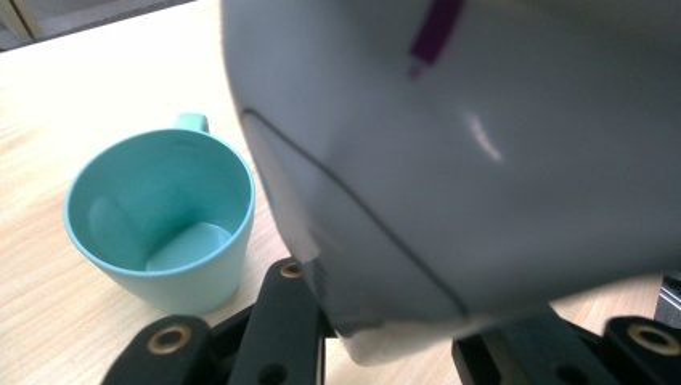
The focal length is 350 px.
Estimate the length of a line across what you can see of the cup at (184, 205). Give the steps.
Actual size ≈ 8.5 cm
Opposite edges: (110, 274), (238, 156)
Size in pixels = √((238 − 110)² + (274 − 156)²) = 174 px
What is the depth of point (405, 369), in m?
0.244
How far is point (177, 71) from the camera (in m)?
0.360
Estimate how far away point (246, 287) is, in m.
0.254
